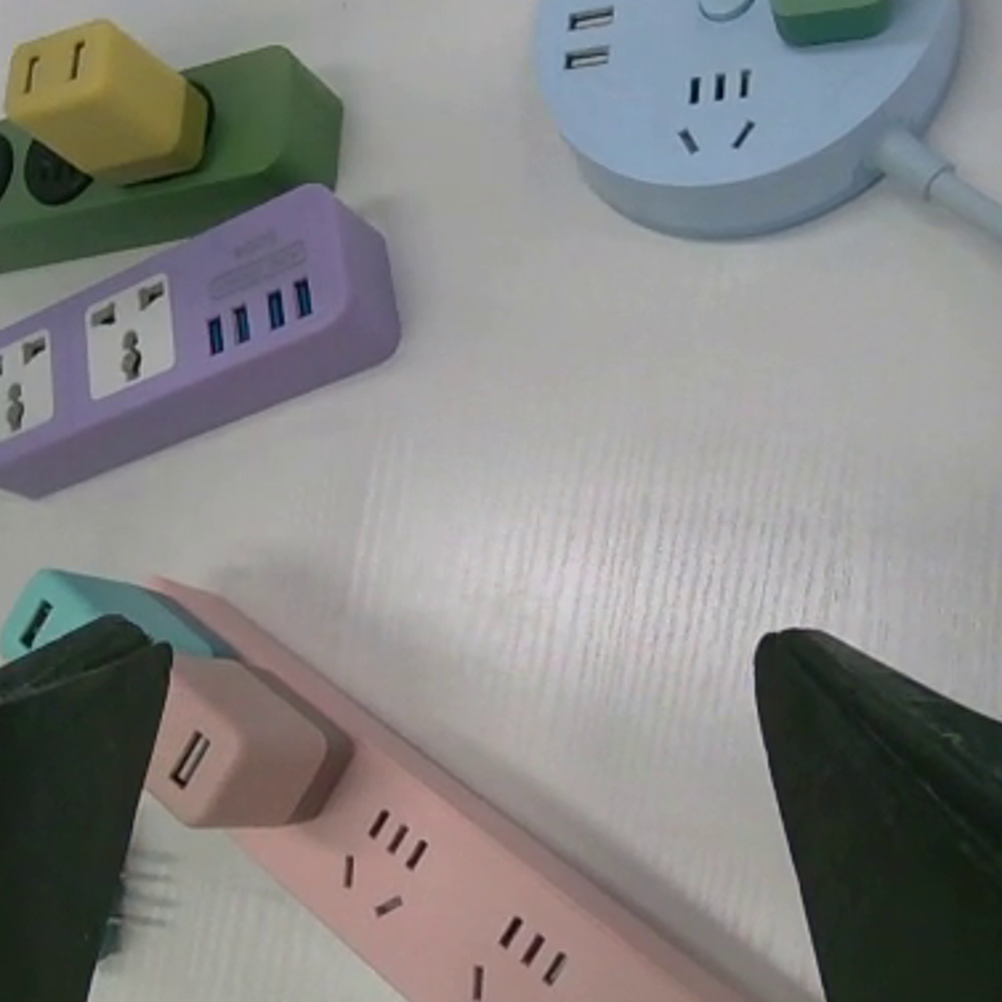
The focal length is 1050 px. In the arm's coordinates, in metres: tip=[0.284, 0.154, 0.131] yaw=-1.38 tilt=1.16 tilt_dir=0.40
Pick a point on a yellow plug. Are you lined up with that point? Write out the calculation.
Yellow plug: pixel (94, 97)
Where the gripper would land if lowered vertically: (676, 700)
Error right in the picture ≈ -0.139 m
Error up in the picture ≈ 0.163 m
Picture right, in the arm's axes = (cos(yaw), sin(yaw)) = (cos(-1.38), sin(-1.38)) = (0.190, -0.982)
Picture up, in the arm's axes = (-sin(yaw), cos(yaw)) = (0.982, 0.190)
Move = error right × picture right + error up × picture up = -0.139 × (0.190, -0.982) + 0.163 × (0.982, 0.190) = (0.134, 0.167) m
Goal = tip + move = (0.284, 0.154) + (0.134, 0.167) = (0.418, 0.321) m
Length of the move = √(0.134² + 0.167²) = 0.214 m
Lined up (within 0.02 m)? 0.214 ≥ 0.02, so no
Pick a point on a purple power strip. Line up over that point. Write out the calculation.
Purple power strip: pixel (264, 309)
Where the gripper would land if lowered vertically: (676, 700)
Error right in the picture ≈ -0.109 m
Error up in the picture ≈ 0.112 m
Picture right, in the arm's axes = (cos(yaw), sin(yaw)) = (cos(-1.38), sin(-1.38)) = (0.190, -0.982)
Picture up, in the arm's axes = (-sin(yaw), cos(yaw)) = (0.982, 0.190)
Move = error right × picture right + error up × picture up = -0.109 × (0.190, -0.982) + 0.112 × (0.982, 0.190) = (0.089, 0.128) m
Goal = tip + move = (0.284, 0.154) + (0.089, 0.128) = (0.373, 0.282) m
Length of the move = √(0.089² + 0.128²) = 0.156 m
Already lined up (within 0.02 m)? 0.156 ≥ 0.02, so no
